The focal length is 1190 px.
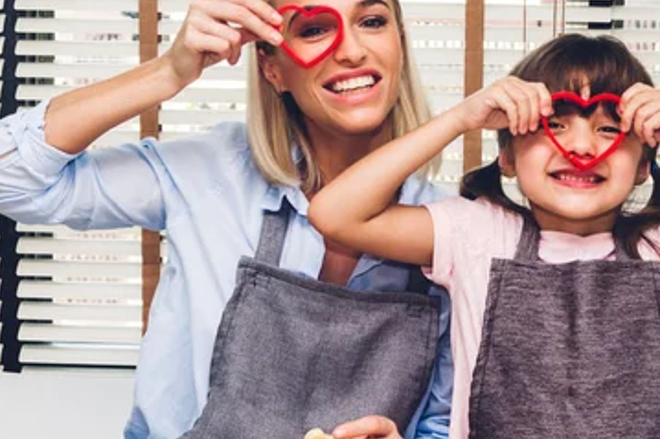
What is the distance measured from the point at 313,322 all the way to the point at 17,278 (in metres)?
1.34

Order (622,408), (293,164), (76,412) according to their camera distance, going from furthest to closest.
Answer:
(76,412)
(293,164)
(622,408)

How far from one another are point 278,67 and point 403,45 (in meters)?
0.26

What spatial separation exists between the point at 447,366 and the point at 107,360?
3.93 feet

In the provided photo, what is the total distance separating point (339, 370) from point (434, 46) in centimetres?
121

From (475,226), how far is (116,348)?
4.36ft

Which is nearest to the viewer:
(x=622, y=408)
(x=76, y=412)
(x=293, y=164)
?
(x=622, y=408)

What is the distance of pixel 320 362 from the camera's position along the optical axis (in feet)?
6.41

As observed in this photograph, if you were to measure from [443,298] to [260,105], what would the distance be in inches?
19.1

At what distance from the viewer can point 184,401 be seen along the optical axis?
210 cm

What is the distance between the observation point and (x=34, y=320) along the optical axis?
3.07 metres

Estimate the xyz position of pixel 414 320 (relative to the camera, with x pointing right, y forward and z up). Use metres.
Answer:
(0.14, 2.01, -0.17)

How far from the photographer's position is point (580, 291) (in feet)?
6.05

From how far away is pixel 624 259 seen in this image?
75.1 inches

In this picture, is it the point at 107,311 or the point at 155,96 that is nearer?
the point at 155,96

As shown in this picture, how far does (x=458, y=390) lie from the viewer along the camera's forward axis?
1.96 meters

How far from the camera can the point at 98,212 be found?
2.14 m

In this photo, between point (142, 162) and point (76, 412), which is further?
point (76, 412)

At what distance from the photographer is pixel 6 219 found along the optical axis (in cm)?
301

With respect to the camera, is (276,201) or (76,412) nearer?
(276,201)

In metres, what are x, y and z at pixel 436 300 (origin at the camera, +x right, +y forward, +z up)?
(0.18, 2.03, -0.14)

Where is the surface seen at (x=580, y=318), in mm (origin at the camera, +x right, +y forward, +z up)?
(392, 1840, -155)

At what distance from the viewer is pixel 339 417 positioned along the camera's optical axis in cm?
196
